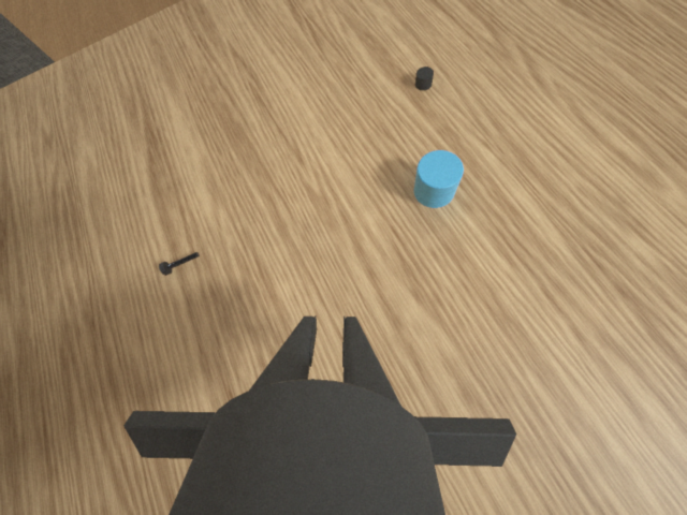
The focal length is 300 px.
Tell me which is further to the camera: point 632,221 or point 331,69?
point 331,69

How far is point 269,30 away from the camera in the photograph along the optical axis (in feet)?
1.166

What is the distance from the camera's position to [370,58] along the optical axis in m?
0.320

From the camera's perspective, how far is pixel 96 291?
275 mm

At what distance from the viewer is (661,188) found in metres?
0.236

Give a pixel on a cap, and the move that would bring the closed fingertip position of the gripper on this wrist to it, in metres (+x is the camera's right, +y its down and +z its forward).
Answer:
[424,78], offset (0.083, -0.201, 0.131)

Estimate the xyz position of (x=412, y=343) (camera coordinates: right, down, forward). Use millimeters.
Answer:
(51, 64, 224)

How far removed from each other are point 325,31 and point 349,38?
3.1 cm

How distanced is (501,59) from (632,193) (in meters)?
0.171

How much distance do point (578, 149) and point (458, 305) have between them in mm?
171

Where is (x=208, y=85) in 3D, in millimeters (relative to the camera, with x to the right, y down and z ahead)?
(-151, -193, 340)

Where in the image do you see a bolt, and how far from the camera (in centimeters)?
(169,267), 26.4 centimeters

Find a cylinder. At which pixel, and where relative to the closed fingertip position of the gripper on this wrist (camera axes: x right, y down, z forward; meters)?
(437,178), offset (0.078, -0.093, 0.074)

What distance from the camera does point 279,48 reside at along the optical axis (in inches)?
13.52

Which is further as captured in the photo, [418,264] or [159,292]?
[159,292]

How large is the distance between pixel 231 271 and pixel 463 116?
0.254m

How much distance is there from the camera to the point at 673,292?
8.34 inches

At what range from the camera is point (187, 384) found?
0.237 metres

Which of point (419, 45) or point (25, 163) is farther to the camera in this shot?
point (25, 163)

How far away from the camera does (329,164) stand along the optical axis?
284mm
